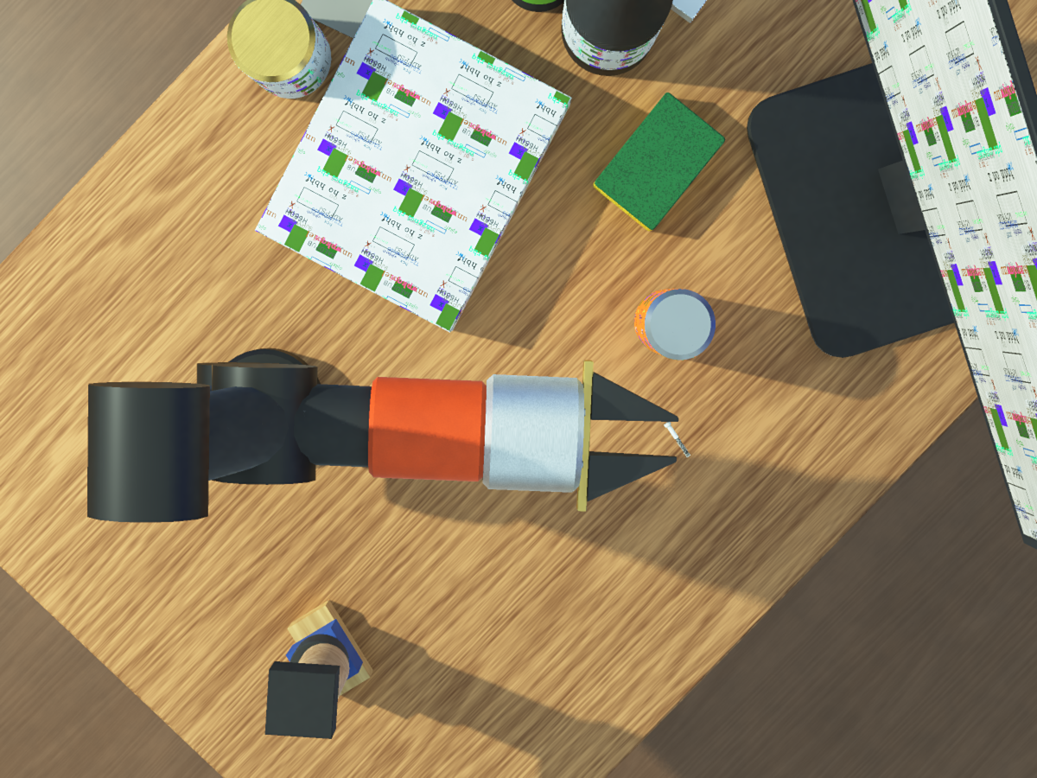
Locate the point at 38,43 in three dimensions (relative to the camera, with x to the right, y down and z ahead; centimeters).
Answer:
(-56.7, -40.8, 216.0)

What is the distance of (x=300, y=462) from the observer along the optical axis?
1.175m

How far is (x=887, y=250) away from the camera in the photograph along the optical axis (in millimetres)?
1479

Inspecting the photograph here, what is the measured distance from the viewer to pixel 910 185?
1.381 m

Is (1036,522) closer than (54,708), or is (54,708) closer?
(1036,522)

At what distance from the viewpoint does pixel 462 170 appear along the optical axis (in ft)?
4.673

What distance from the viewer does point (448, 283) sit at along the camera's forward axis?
142.9cm

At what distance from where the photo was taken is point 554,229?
1488 mm

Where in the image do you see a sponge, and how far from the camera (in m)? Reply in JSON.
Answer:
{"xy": [658, 162], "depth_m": 1.450}

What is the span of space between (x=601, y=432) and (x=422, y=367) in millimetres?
156

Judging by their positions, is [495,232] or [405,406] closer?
[405,406]

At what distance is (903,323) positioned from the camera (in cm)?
148.2

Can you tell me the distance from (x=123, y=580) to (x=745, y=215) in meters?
0.591

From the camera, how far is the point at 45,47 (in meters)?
2.160

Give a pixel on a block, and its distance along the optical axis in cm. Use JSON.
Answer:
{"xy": [302, 699], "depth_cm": 129.2}

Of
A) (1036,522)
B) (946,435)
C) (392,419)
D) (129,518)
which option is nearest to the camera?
(129,518)

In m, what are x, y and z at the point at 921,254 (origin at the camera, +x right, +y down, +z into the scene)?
(0.326, -0.109, 1.479)

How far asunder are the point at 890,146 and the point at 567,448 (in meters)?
0.473

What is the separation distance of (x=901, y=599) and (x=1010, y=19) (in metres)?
1.288
